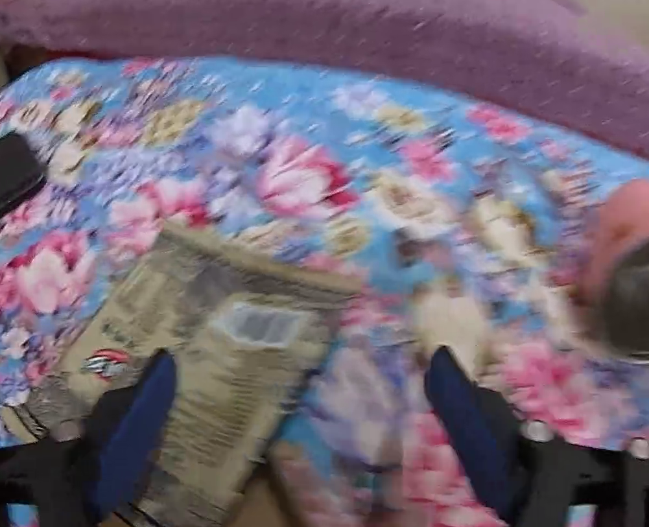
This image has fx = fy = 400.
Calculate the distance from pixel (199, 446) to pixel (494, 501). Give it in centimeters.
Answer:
Around 8.6 cm.
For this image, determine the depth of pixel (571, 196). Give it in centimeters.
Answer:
Around 21.0 cm.
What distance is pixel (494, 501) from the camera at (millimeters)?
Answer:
Around 66 mm.
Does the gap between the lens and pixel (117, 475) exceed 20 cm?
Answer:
No.
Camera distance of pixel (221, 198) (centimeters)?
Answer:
Around 20.0 cm.
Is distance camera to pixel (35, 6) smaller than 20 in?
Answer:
No.
